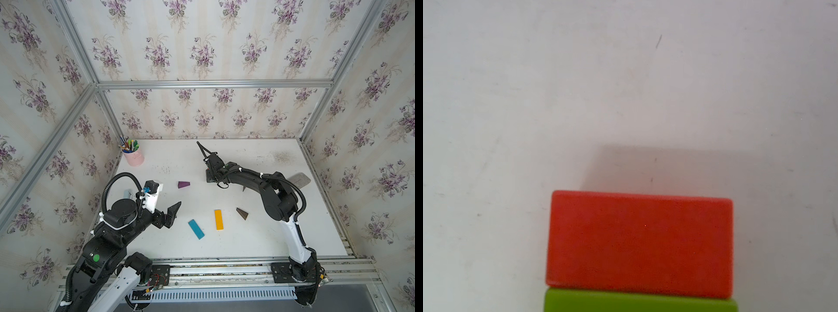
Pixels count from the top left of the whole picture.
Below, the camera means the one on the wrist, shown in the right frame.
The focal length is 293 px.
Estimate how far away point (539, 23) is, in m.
0.133
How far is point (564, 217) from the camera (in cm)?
9.2
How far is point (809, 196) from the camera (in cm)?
11.9
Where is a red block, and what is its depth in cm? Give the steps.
Position in the image: (640, 244)
Opposite edges: (548, 238), (733, 249)
Size in pixels = √((733 − 548)² + (249 − 238)²) = 185 px
Real size ≈ 5.7 cm
Depth = focal length × real size / size in pixels = 293 × 5.7 / 185 = 9.0 cm
